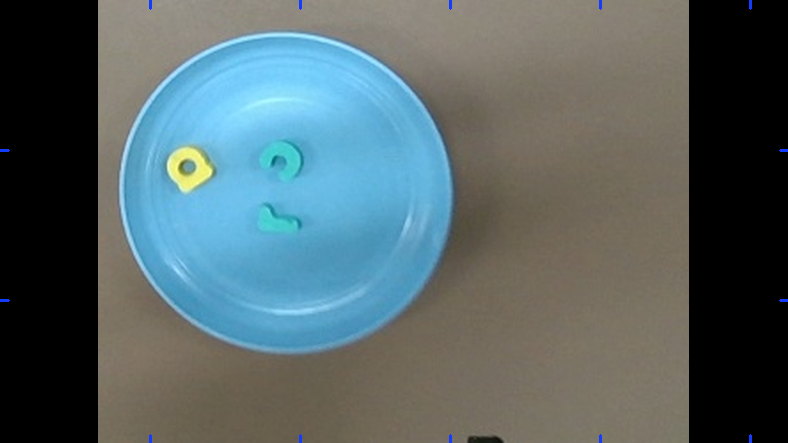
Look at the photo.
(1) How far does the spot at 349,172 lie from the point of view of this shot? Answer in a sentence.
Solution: The distance between the lens and the spot at 349,172 is 16.6 inches.
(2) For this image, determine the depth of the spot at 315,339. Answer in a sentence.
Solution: The distance from the camera to the spot at 315,339 is 17.2 inches.
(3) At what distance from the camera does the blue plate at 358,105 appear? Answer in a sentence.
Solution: The estimated depth of the blue plate at 358,105 from the camera is 16.1 inches.
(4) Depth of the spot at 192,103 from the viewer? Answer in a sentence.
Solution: The camera sees the spot at 192,103 at a depth of 15.6 inches.
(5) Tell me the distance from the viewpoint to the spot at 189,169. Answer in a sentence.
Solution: In camera coordinates, the spot at 189,169 has a depth of 16.1 inches.
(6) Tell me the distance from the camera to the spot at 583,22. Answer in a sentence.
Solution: The distance between the camera and the spot at 583,22 comes out to 16.4 inches.
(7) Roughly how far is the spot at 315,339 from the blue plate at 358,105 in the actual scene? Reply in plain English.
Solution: Straight-line distance, the spot at 315,339 to the blue plate at 358,105: 5.9 inches.
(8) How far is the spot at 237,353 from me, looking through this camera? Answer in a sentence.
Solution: Measured from the camera, the spot at 237,353 is 17.9 inches away.
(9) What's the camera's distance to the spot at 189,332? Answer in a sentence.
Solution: The distance from the camera to the spot at 189,332 is 17.7 inches.
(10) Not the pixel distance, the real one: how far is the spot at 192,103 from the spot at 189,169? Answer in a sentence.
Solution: From the spot at 192,103 to the spot at 189,169 it is 1.6 inches.
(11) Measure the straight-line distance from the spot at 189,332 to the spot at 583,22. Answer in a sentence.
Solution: The Euclidean distance from the spot at 189,332 to the spot at 583,22 measures 12.4 inches.
